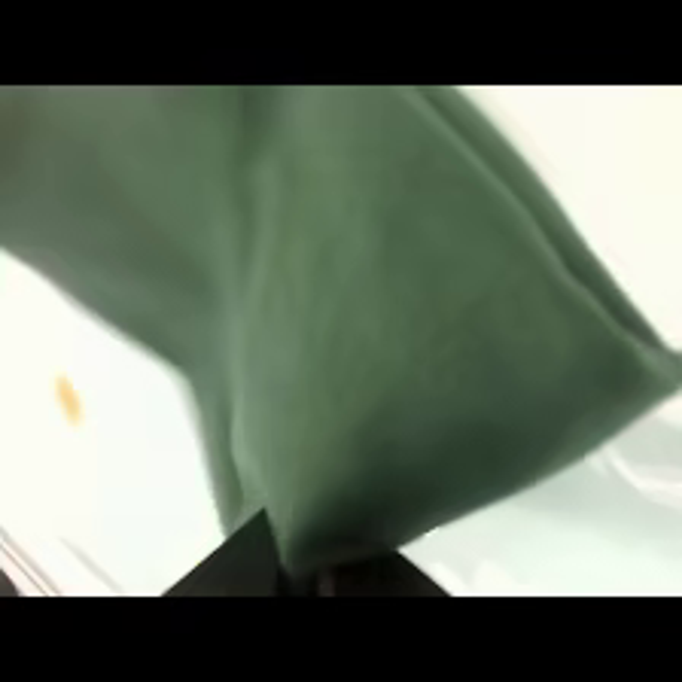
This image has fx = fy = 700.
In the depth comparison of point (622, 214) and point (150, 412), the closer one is point (622, 214).
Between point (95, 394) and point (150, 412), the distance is 5.9 cm.
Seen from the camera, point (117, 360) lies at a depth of 38.5 cm.
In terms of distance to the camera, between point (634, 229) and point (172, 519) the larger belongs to point (172, 519).
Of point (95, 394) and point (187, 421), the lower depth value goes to point (187, 421).
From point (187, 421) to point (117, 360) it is 6.3 cm.
